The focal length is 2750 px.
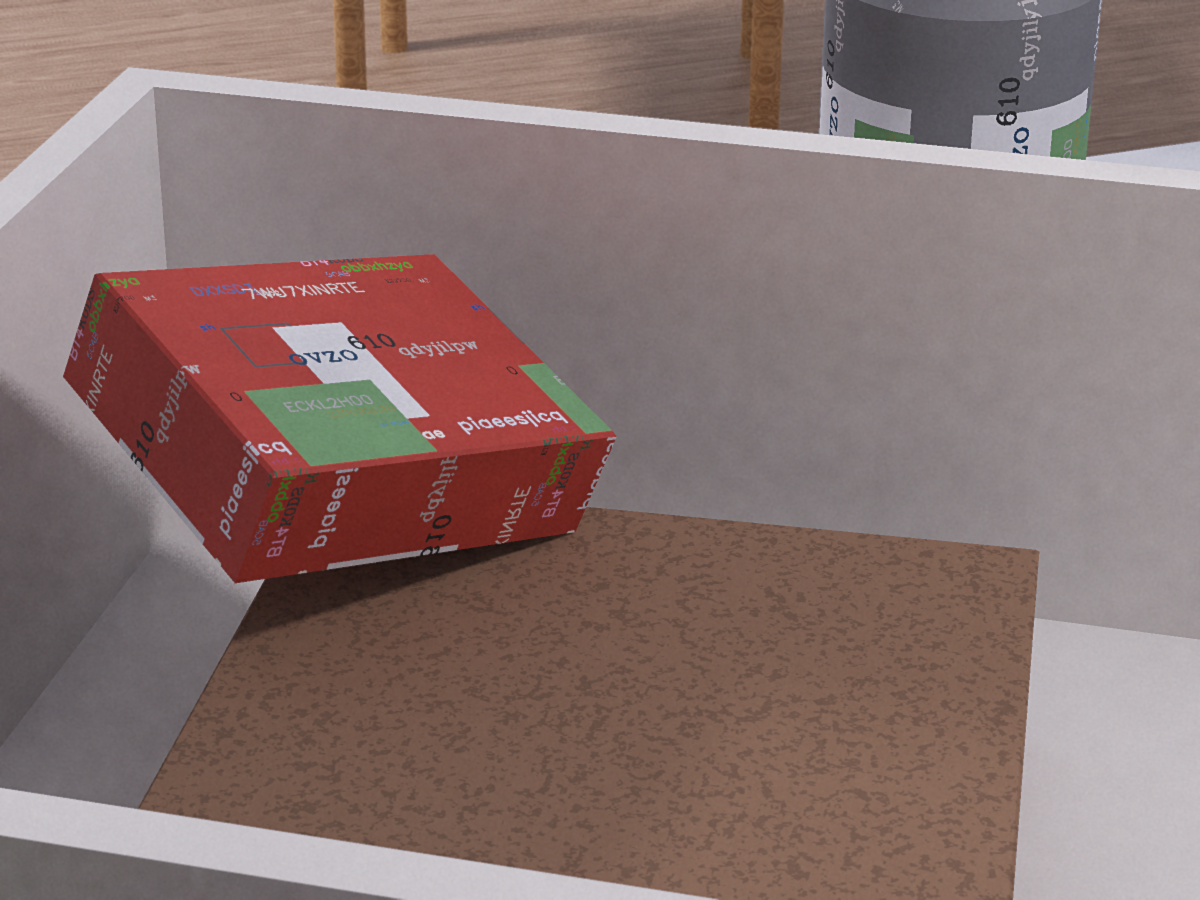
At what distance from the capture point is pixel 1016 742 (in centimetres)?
54.1

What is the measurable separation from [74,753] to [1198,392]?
0.271 meters

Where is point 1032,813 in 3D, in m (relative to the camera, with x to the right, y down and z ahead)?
(0.095, 0.080, 0.606)

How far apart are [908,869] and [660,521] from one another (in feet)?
0.441

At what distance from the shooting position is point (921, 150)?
25.03 inches

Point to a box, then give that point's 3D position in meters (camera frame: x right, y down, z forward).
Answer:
(333, 411), at (-0.055, -0.008, 0.564)

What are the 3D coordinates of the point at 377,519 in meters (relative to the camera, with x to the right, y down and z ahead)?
(-0.046, 0.014, 0.565)

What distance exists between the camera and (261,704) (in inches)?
21.68

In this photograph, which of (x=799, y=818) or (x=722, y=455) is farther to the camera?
(x=722, y=455)

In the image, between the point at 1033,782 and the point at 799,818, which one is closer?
the point at 799,818

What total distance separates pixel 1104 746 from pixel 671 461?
0.128 metres

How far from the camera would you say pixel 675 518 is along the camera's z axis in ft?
2.027

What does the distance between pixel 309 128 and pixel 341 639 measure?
14.9 centimetres

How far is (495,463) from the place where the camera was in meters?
0.578

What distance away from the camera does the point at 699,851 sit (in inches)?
20.04

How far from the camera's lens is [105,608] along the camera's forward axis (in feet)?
2.224

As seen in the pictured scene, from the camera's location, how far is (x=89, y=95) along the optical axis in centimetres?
279.1

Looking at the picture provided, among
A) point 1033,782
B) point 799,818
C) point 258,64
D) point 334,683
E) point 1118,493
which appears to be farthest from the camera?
point 258,64
